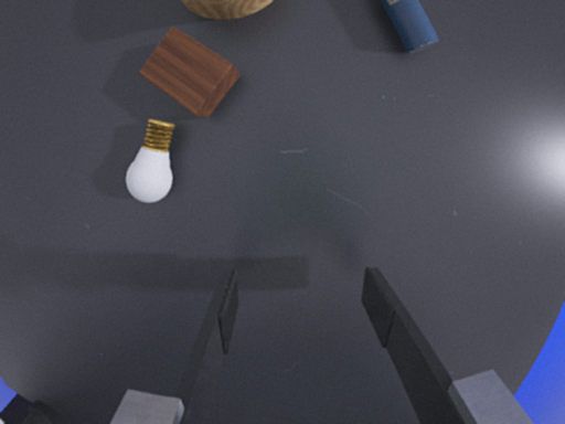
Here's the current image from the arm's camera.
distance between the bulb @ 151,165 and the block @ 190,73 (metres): 0.05
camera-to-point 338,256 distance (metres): 0.15
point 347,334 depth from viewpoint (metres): 0.16
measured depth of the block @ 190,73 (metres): 0.11
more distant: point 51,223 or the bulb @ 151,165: point 51,223
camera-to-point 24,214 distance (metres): 0.15
